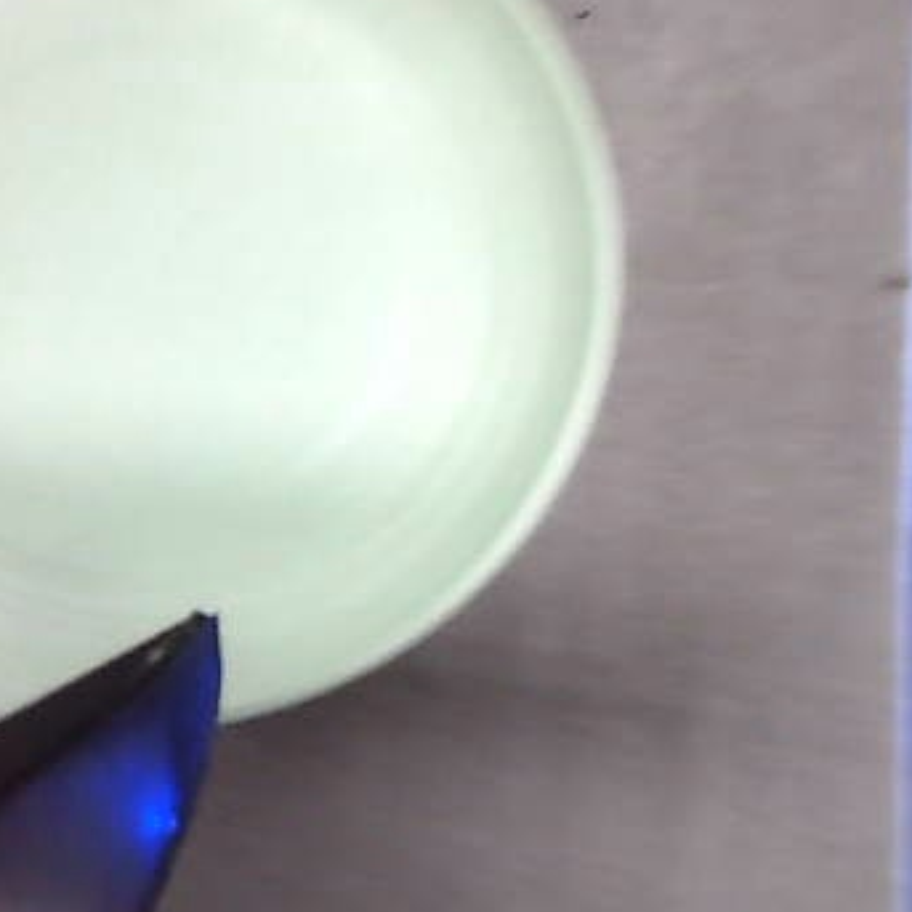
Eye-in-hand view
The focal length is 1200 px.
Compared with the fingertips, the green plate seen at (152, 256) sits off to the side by 9 cm left.
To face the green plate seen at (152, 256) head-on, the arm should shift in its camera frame up.
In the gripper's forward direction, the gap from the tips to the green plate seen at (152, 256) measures 13 cm.
